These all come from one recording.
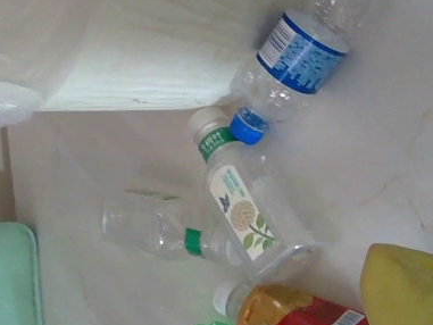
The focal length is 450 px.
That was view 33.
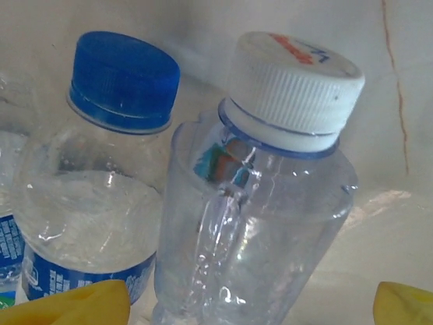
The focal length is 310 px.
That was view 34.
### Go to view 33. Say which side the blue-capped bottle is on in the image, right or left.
right

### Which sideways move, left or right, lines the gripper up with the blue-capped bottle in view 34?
left

